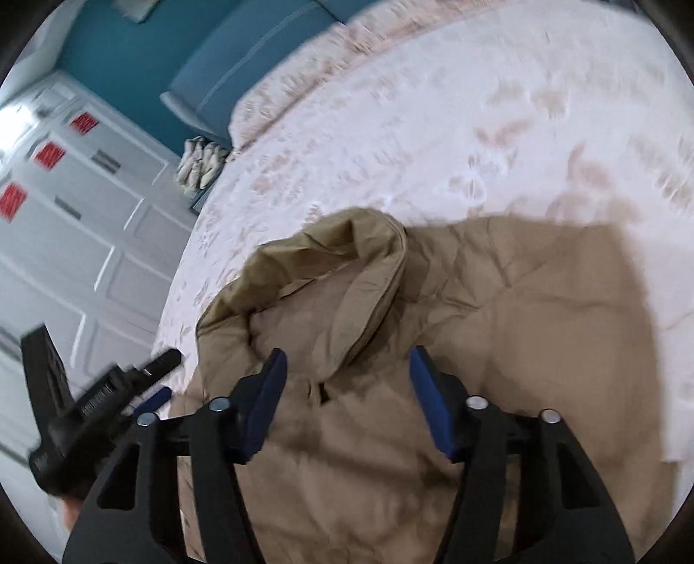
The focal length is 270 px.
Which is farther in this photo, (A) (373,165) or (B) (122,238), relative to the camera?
(B) (122,238)

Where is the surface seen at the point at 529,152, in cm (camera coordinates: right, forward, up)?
(15.8, 17.1, 11.1)

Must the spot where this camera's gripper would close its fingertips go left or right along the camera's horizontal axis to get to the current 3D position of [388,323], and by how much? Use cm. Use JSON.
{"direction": "right", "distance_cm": 2.6}

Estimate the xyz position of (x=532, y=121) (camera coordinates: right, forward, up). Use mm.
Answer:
(183, 179, 157)

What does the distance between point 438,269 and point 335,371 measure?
0.088m

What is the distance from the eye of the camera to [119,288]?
0.981 m

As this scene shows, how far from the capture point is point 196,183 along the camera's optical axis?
1394 mm

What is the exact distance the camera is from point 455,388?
0.083 meters

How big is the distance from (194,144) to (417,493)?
1.886 metres

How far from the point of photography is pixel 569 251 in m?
0.108

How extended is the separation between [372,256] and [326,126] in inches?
17.88

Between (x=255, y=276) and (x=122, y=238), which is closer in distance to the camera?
(x=255, y=276)

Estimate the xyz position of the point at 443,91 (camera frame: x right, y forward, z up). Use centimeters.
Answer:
(13.8, 29.2, 27.1)

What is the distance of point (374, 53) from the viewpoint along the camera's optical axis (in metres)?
0.619

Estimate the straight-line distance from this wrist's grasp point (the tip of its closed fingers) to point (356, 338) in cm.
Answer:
1.4

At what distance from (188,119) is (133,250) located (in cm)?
80.1

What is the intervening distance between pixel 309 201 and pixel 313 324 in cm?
20.8

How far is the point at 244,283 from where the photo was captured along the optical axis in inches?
9.36

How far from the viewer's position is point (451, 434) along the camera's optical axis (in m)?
0.064

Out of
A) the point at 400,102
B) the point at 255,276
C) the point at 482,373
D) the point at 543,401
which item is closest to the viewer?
the point at 543,401

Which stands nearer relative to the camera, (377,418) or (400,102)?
(377,418)

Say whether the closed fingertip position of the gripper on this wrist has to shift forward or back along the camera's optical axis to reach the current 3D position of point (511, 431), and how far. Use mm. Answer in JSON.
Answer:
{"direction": "back", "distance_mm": 67}

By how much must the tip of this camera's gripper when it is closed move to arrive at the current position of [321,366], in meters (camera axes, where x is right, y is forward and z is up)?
(-0.016, 0.028, -0.015)

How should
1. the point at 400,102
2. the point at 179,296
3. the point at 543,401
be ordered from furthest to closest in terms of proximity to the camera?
1. the point at 179,296
2. the point at 400,102
3. the point at 543,401

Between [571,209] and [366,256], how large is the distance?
5.98 inches

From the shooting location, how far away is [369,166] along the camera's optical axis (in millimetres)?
308

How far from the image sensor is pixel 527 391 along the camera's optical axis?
0.092 m
